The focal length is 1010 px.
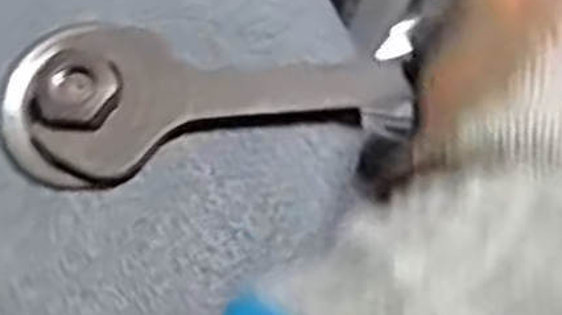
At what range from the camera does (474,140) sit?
0.679 feet

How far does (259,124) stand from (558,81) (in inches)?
3.58

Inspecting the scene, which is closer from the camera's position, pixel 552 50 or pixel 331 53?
pixel 552 50

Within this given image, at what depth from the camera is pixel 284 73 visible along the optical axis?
0.272 meters

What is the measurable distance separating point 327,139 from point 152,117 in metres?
0.047

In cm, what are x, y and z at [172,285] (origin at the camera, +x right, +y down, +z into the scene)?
(-2.8, 3.3, 25.8)

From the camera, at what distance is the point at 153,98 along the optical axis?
270mm

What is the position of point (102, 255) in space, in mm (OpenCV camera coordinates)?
(-47, 26, 261)

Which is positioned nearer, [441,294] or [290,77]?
[441,294]

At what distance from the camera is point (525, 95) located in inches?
8.12

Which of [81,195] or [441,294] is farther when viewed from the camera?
[81,195]

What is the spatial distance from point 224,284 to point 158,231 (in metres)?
0.022

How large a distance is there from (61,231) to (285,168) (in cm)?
6.2

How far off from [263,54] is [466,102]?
0.082 meters

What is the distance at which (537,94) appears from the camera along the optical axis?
206 mm

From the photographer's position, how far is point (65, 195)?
26.6 cm

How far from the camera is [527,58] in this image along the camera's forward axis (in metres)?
0.209

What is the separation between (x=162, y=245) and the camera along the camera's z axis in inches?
10.31

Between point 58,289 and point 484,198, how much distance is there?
115 millimetres

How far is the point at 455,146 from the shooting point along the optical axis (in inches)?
8.22

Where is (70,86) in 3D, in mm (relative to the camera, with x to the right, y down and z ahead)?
(-57, -19, 267)
